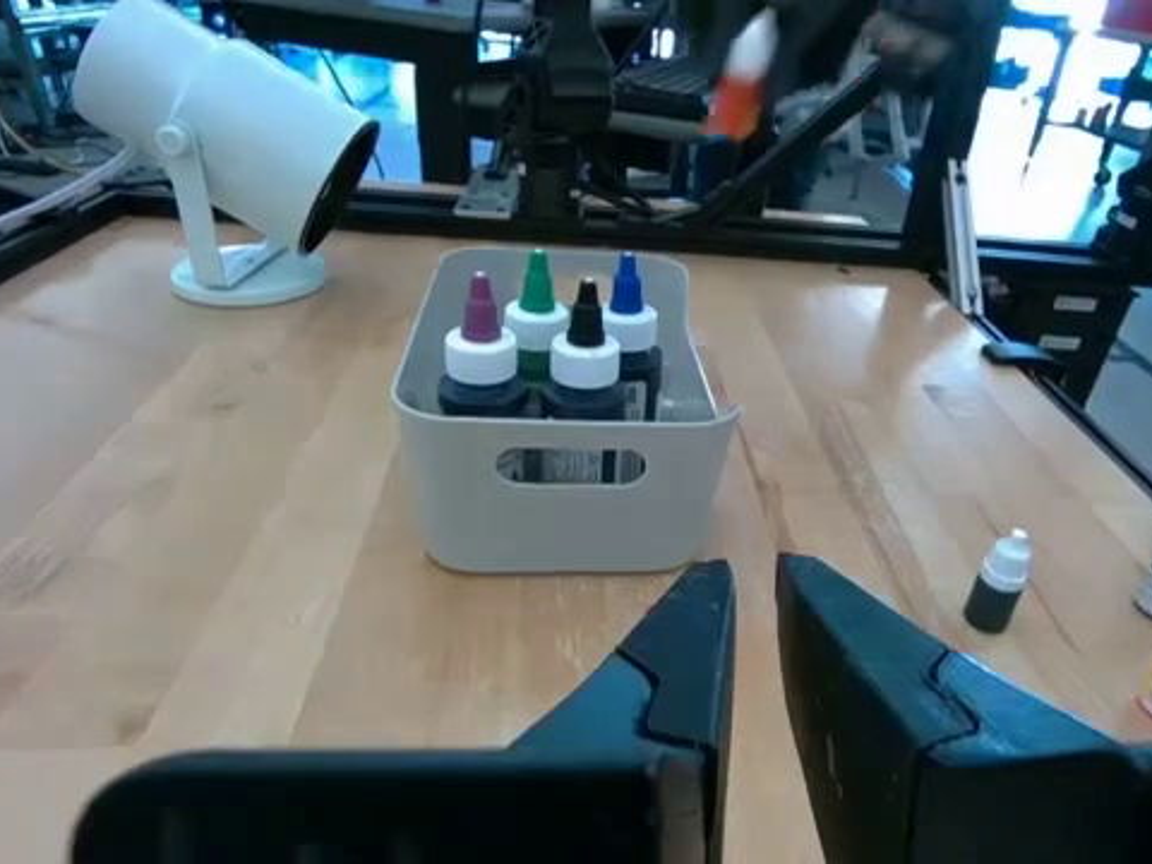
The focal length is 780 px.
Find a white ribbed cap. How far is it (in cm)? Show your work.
Position in the image: (586, 368)
Opposite edges: (550, 361), (620, 361)
Size in the image = 620 − 550 = 70 px
True size ≈ 2.7 cm
Depth = focal length × true size / size in the image = 780 × 2.7 / 70 = 30.1 cm
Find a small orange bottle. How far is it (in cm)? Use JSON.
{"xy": [752, 51], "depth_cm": 31.4}
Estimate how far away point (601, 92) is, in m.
0.658
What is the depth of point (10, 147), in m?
3.103
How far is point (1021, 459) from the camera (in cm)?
46.7
